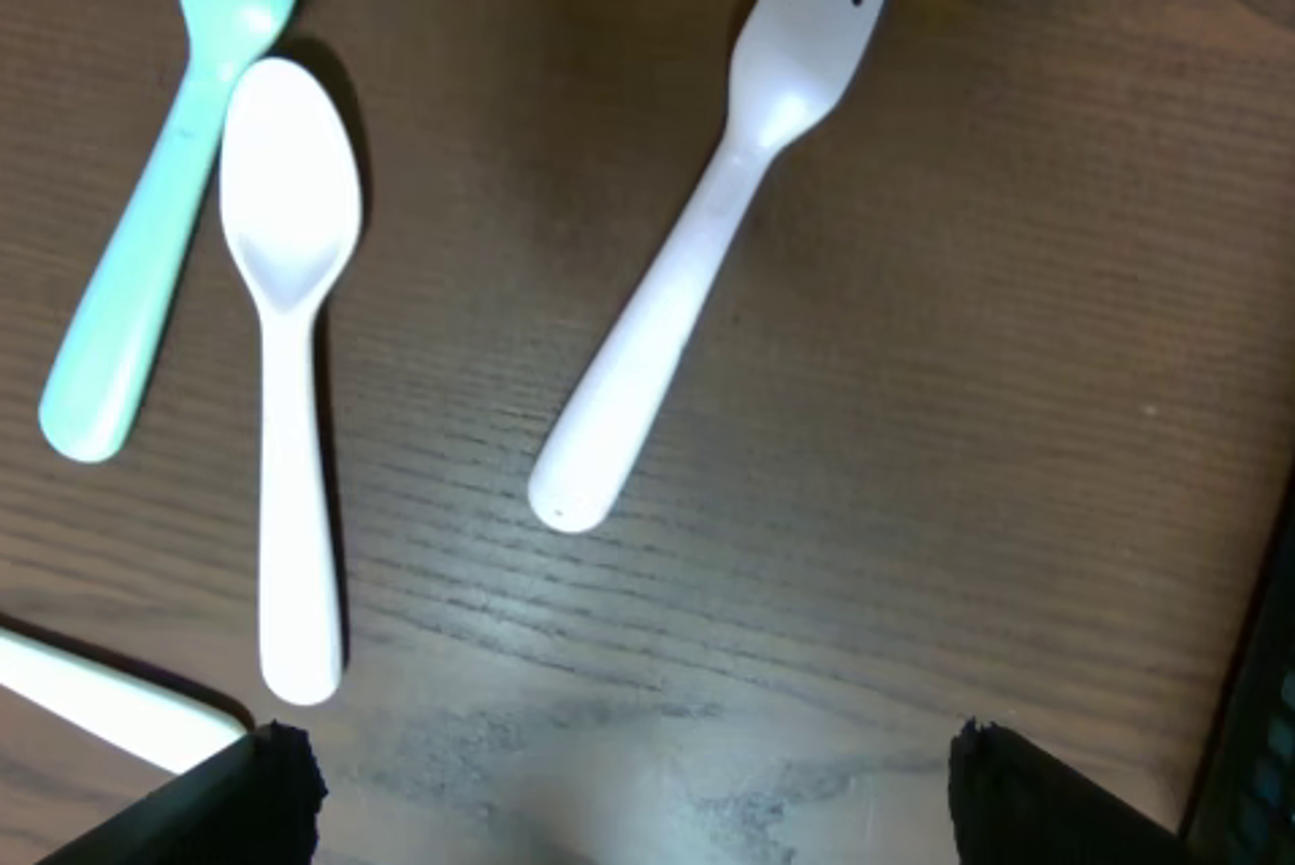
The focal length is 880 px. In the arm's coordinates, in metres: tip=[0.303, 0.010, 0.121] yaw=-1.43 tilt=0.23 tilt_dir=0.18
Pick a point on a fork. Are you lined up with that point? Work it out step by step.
Fork: at (814, 17)
Going straight down, the gripper lands at: (625, 480)
Offset right in the picture ~ 0.039 m
Offset up in the picture ~ 0.105 m
Picture right, in the arm's axes = (cos(yaw), sin(yaw)) = (cos(-1.43), sin(-1.43)) = (0.140, -0.990)
Picture up, in the arm's axes = (-sin(yaw), cos(yaw)) = (0.990, 0.140)
Move = offset right * picture right + offset up * picture up = 0.039 * (0.140, -0.990) + 0.105 * (0.990, 0.140) = (0.109, -0.024) m
New position = tip + move = (0.303, 0.010) + (0.109, -0.024) = (0.412, -0.014) m
Distance to move = sqrt(0.109**2 + (-0.024)**2) = 0.112 m
Lined up (within 0.02 m)? 0.112 >= 0.02, so no
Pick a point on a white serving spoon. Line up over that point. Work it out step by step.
White serving spoon: at (288, 172)
Going straight down, the gripper lands at: (625, 480)
Offset right in the picture ~ -0.078 m
Offset up in the picture ~ 0.073 m
Picture right, in the arm's axes = (cos(yaw), sin(yaw)) = (cos(-1.43), sin(-1.43)) = (0.140, -0.990)
Picture up, in the arm's axes = (-sin(yaw), cos(yaw)) = (0.990, 0.140)
Move = offset right * picture right + offset up * picture up = -0.078 * (0.140, -0.990) + 0.073 * (0.990, 0.140) = (0.061, 0.087) m
New position = tip + move = (0.303, 0.010) + (0.061, 0.087) = (0.364, 0.097) m
Distance to move = sqrt(0.061**2 + 0.087**2) = 0.106 m
Lined up already (within 0.02 m)? 0.106 >= 0.02, so no
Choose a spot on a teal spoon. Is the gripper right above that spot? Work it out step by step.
Teal spoon: at (109, 361)
Going straight down, the gripper lands at: (625, 480)
Offset right in the picture ~ -0.126 m
Offset up in the picture ~ 0.028 m
Picture right, in the arm's axes = (cos(yaw), sin(yaw)) = (cos(-1.43), sin(-1.43)) = (0.140, -0.990)
Picture up, in the arm's axes = (-sin(yaw), cos(yaw)) = (0.990, 0.140)
Move = offset right * picture right + offset up * picture up = -0.126 * (0.140, -0.990) + 0.028 * (0.990, 0.140) = (0.010, 0.129) m
New position = tip + move = (0.303, 0.010) + (0.010, 0.129) = (0.313, 0.139) m
Distance to move = sqrt(0.010**2 + 0.129**2) = 0.129 m
Lined up (within 0.02 m)? 0.129 >= 0.02, so no
